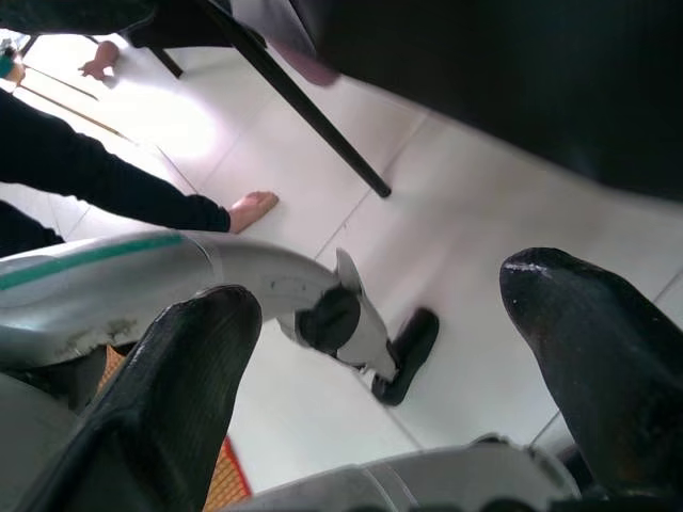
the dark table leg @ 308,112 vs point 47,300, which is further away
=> The dark table leg @ 308,112.
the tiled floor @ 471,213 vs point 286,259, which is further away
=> The tiled floor @ 471,213.
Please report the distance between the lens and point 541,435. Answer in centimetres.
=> Approx. 57.3 centimetres.
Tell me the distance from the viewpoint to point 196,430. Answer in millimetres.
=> Approx. 70 millimetres.
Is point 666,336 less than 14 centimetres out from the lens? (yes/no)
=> Yes.
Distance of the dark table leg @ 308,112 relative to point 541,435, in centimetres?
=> Approx. 59.9 centimetres.
